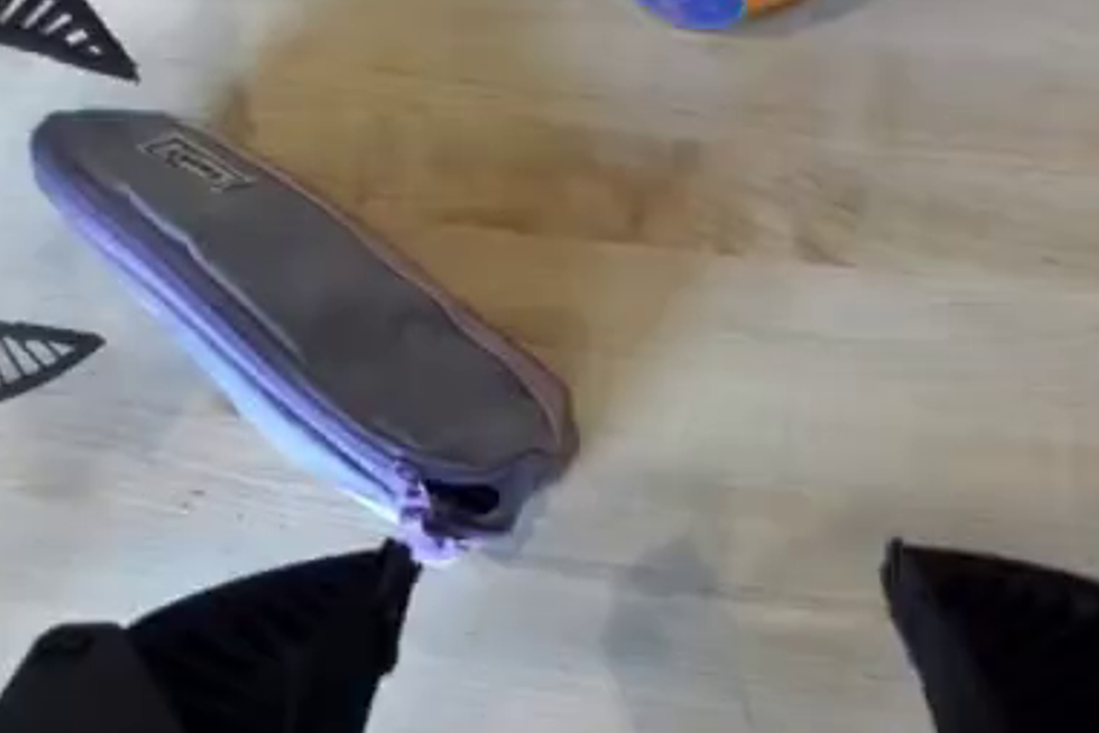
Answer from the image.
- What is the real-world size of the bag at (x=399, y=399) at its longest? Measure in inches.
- close to 8.4 inches
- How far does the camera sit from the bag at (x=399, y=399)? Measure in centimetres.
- 35.5 centimetres or so.
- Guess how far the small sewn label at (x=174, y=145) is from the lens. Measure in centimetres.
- I'd estimate 39.3 centimetres.
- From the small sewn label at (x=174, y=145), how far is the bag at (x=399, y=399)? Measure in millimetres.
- It's about 140 millimetres.
